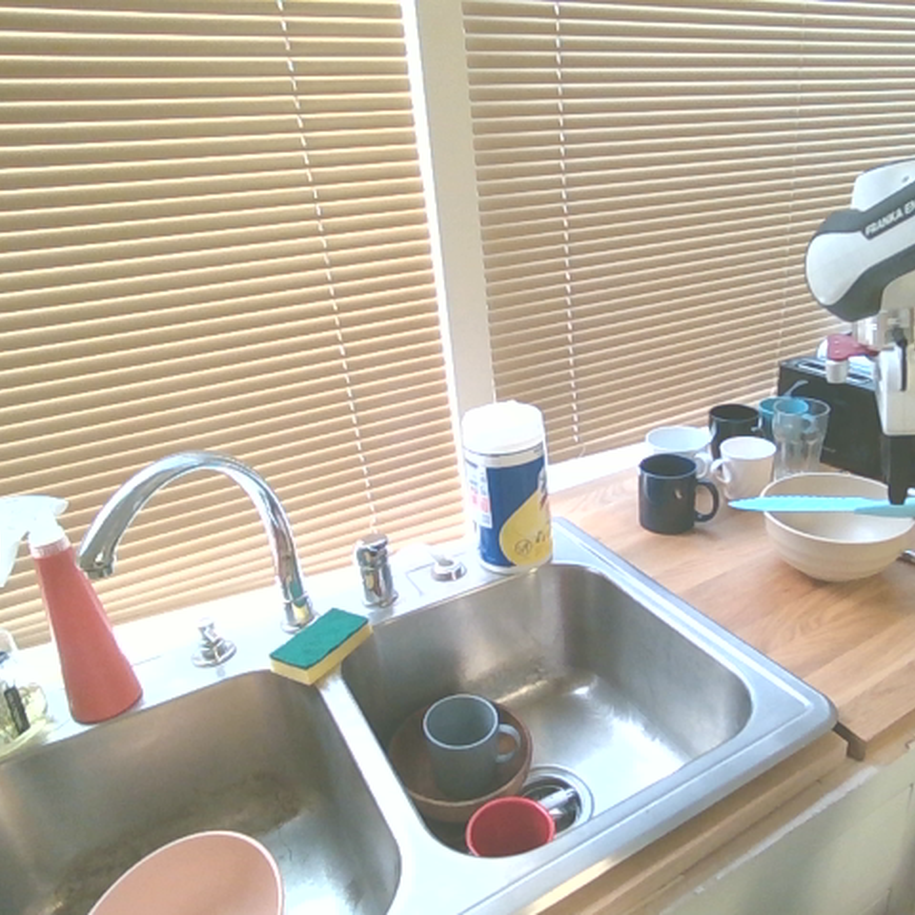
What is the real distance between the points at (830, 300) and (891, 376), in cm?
11.9
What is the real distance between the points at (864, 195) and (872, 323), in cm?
12.7
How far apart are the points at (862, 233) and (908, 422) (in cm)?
21.5
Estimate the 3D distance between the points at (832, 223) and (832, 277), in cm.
4.7
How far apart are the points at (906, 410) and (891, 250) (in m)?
0.202
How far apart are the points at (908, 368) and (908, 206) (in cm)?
20.9
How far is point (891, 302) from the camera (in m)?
0.672
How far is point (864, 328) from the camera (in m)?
0.793
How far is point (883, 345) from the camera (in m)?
0.790
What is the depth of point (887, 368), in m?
0.743
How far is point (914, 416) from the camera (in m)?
0.743
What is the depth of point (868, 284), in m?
0.639
